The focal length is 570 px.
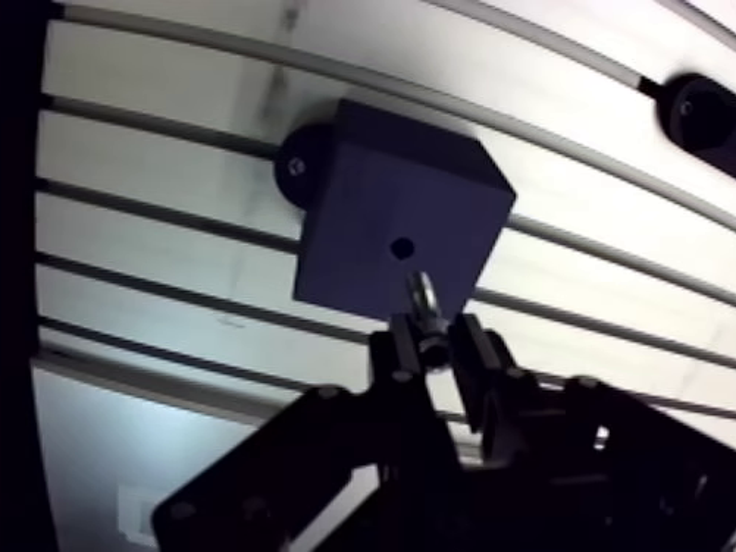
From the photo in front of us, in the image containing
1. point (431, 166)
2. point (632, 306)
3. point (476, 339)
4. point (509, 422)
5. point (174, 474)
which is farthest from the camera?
point (174, 474)

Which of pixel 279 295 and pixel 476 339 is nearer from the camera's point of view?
pixel 476 339

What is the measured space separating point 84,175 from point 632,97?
0.299m

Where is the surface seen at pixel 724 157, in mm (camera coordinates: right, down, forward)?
(196, -65, 259)

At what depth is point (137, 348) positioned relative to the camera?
0.346 meters

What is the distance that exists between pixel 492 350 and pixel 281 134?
6.63 inches

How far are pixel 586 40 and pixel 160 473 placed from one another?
15.99 inches

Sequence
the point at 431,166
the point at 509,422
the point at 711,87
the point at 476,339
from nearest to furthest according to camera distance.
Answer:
the point at 509,422
the point at 476,339
the point at 431,166
the point at 711,87

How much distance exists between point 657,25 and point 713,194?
0.371ft

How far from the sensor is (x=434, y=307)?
0.186 meters

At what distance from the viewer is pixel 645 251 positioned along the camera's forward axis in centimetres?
31.8

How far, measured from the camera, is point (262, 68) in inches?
10.00

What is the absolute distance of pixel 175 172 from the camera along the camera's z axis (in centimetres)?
28.0

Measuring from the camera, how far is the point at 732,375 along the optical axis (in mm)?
384

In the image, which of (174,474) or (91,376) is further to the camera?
(174,474)

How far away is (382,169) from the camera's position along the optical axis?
212mm

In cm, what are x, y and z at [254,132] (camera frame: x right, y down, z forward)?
(-5.6, -7.2, 27.2)

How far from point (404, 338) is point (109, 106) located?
0.208 meters

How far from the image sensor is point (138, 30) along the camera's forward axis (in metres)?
0.244

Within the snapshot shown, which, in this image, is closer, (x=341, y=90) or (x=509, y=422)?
(x=509, y=422)

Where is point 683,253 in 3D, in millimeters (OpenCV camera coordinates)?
(203, -15, 321)

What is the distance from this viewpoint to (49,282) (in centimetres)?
31.2

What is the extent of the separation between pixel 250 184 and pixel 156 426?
7.50 inches
